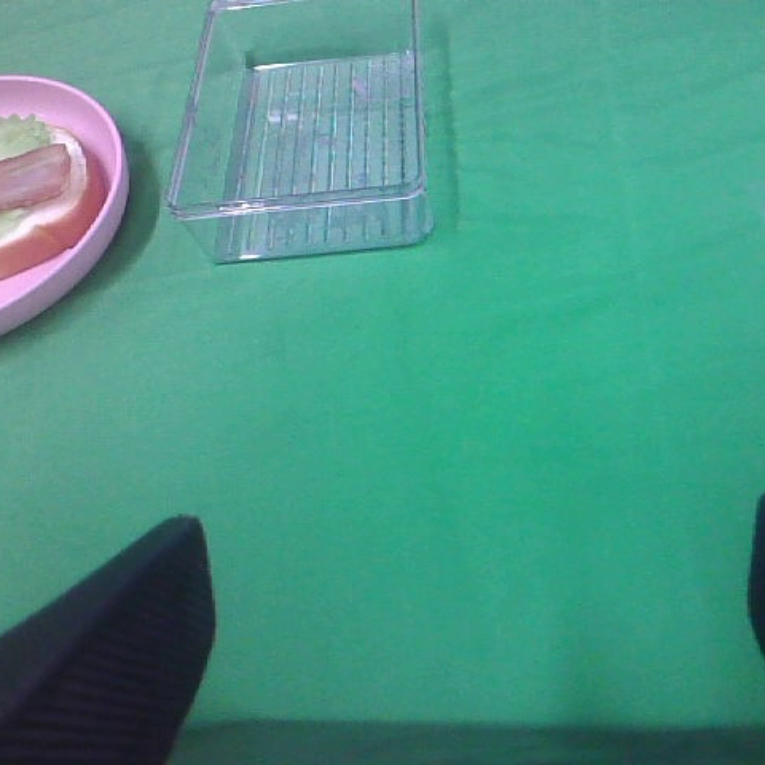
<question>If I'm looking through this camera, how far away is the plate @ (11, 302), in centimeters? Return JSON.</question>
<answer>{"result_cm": 40.0}</answer>
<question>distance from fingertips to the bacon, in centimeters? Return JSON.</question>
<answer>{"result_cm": 42.7}</answer>
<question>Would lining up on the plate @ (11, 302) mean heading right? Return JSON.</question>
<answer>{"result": false}</answer>
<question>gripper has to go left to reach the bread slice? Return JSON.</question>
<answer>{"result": true}</answer>
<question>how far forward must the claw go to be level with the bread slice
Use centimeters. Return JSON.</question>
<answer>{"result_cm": 33.8}</answer>
